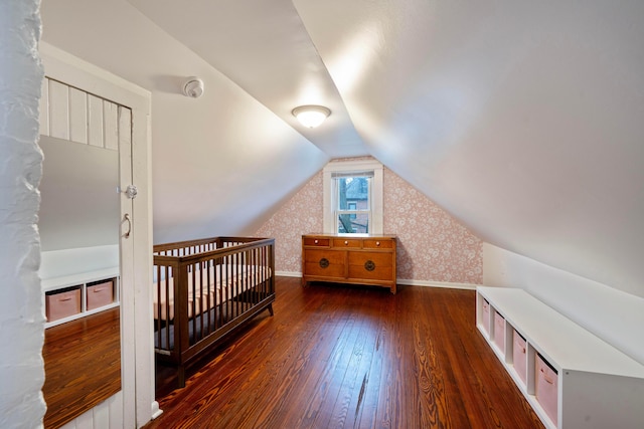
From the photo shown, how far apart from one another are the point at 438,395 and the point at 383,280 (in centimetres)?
206

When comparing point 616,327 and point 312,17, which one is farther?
point 616,327

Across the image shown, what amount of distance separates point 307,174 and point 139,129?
2.89 meters

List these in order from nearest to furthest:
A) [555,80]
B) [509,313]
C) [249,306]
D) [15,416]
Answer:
[15,416], [555,80], [509,313], [249,306]

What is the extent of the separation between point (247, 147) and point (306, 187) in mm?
2091

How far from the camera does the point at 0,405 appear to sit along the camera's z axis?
0.33 metres

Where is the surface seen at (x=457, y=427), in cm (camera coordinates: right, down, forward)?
(69, 109, 145)

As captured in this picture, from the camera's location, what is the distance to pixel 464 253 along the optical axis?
3.90 m

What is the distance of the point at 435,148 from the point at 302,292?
2752 millimetres

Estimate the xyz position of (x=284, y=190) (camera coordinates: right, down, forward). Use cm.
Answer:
(-55, -35, 414)

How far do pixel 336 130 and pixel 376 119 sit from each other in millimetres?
1046

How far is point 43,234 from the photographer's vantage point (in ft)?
3.63

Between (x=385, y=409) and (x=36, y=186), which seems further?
(x=385, y=409)

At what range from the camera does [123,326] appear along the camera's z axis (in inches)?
56.7

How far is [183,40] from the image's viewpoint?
57.2 inches

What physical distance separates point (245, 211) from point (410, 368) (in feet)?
8.81

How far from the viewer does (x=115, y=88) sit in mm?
1360

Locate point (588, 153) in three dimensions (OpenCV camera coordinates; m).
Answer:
(0.70, -0.16, 0.74)

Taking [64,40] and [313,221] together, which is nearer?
[64,40]

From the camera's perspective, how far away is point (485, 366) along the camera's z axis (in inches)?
78.9

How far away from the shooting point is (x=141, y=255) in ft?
4.99

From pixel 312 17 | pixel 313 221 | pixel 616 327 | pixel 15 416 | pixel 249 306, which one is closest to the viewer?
pixel 15 416

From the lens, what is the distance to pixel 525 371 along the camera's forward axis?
1697 millimetres
